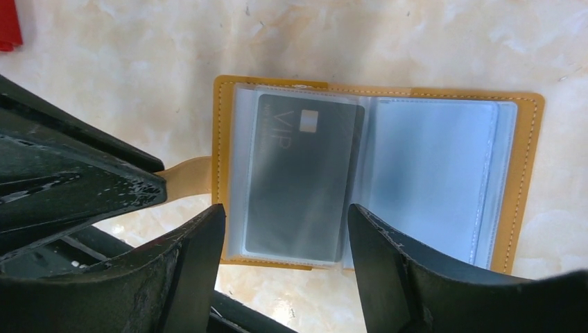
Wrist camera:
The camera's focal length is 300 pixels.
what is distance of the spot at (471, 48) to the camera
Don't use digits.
Fourteen centimetres
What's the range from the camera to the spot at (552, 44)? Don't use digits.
Thirteen centimetres
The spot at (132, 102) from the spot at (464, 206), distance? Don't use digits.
Twenty-one centimetres
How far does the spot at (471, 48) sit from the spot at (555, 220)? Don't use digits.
Nine centimetres
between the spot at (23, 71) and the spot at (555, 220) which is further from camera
The spot at (23, 71)
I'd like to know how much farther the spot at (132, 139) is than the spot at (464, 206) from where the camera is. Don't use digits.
Six centimetres
